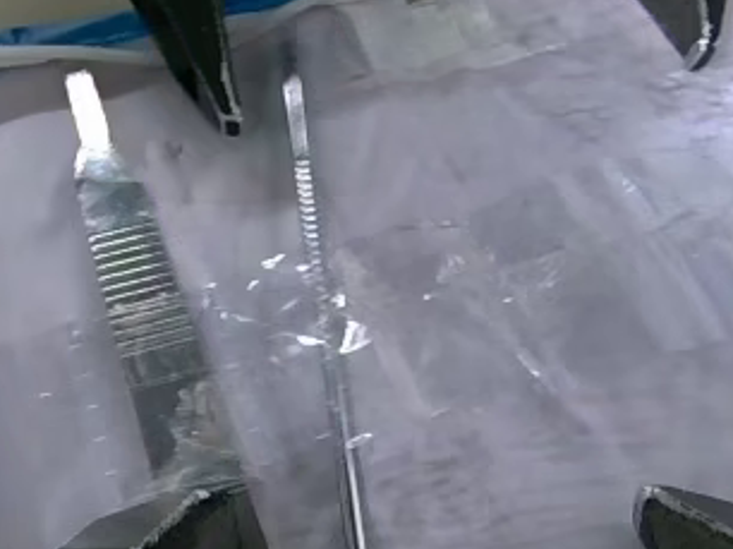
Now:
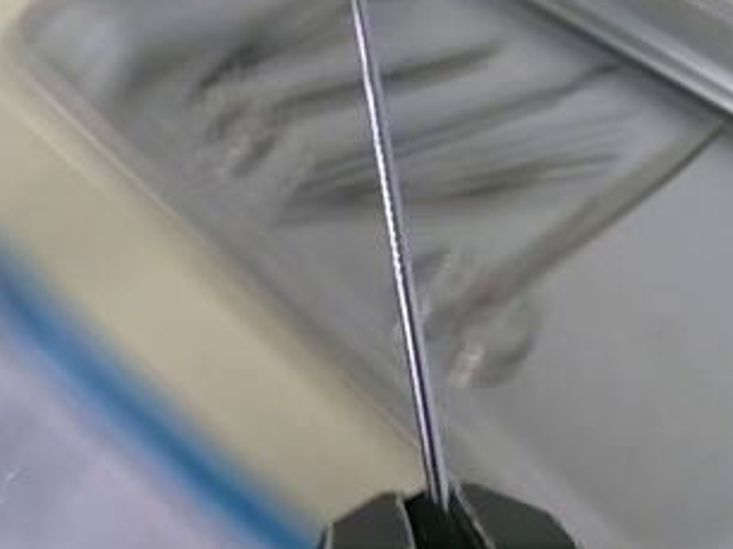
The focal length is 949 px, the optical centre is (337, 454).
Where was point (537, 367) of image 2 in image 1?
out of view
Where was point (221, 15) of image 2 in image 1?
out of view
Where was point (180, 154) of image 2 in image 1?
out of view
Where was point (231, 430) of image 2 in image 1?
out of view
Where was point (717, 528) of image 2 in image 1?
out of view
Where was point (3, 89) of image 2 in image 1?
out of view
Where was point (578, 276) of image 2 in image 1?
out of view
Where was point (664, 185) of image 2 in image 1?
out of view
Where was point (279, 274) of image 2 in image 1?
out of view
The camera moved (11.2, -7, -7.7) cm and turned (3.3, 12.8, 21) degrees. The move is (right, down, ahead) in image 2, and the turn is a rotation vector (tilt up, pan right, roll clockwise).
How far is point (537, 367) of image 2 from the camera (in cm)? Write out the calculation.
In image 1: out of view, so can't triangulate
Depth ~ 25.8 cm
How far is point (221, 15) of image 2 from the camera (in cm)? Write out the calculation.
In image 1: out of view, so can't triangulate
Depth ~ 34.2 cm
